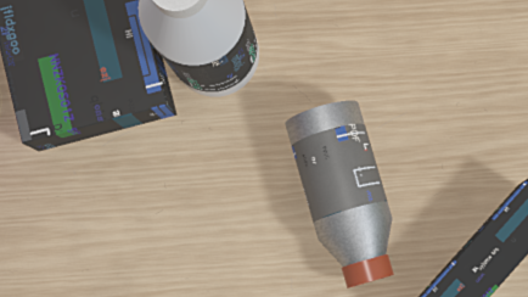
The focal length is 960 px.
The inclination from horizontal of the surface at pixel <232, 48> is 90 deg.
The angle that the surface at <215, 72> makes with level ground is 90 deg.
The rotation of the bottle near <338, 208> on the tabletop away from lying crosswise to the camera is 75 deg.
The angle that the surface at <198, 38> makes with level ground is 61 deg.
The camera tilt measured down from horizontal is 80 deg.
